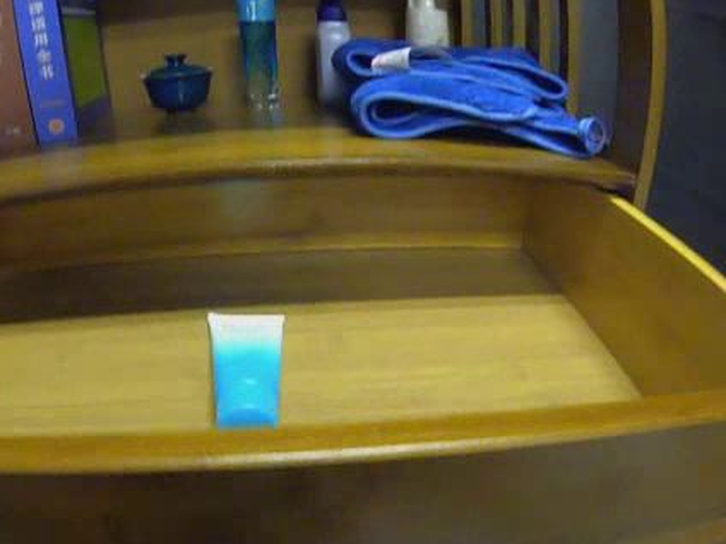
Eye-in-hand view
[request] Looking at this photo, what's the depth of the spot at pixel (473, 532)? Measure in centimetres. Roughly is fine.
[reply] 14cm.
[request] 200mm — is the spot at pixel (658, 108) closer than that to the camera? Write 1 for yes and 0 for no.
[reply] 0
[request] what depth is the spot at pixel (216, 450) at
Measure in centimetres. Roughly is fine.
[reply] 11cm.
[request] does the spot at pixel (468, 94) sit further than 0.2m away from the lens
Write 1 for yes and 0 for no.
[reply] 1
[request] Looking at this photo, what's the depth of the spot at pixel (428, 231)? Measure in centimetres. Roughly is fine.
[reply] 47cm.
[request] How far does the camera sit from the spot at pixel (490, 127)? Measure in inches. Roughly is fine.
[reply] 15in.
